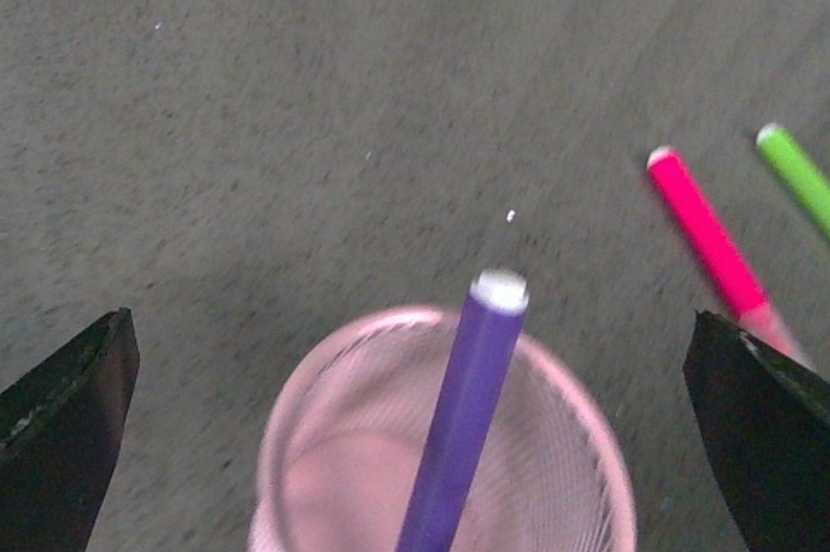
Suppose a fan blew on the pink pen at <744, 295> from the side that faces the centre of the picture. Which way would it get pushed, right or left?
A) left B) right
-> B
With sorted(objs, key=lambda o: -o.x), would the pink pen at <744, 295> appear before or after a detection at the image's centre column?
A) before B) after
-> A
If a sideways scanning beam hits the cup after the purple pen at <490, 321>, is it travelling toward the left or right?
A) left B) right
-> A
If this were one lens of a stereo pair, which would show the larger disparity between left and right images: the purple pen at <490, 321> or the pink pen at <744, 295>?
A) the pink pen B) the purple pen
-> B
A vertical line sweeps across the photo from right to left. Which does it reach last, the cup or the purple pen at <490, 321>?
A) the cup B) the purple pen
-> A
